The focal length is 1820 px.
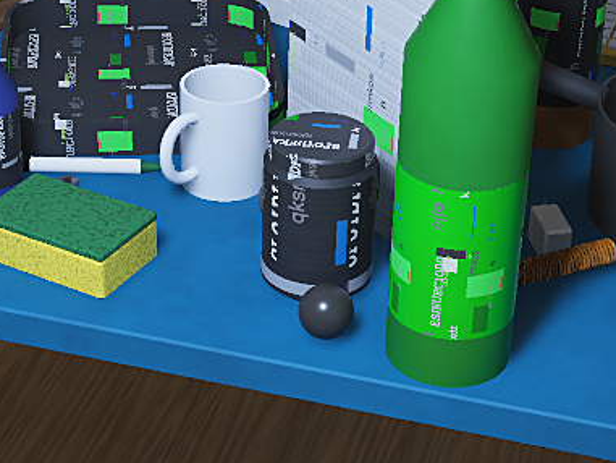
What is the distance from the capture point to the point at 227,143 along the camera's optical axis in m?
1.425

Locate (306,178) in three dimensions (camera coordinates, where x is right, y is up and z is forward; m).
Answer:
(-0.001, 0.037, 1.277)

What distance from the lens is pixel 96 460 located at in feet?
7.020

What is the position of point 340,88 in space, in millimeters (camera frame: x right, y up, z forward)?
(25, 110, 1404)

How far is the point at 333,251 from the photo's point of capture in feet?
4.274

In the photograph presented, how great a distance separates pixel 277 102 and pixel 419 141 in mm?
383

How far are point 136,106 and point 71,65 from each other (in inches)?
3.89

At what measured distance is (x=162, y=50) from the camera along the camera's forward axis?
1.675 meters

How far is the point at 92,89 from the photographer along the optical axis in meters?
1.605

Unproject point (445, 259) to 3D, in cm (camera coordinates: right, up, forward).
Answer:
(9.0, -1.9, 119.5)

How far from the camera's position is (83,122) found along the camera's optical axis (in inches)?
58.73

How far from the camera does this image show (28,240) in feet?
4.383

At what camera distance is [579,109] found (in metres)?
1.529

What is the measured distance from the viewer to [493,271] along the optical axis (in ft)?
3.955
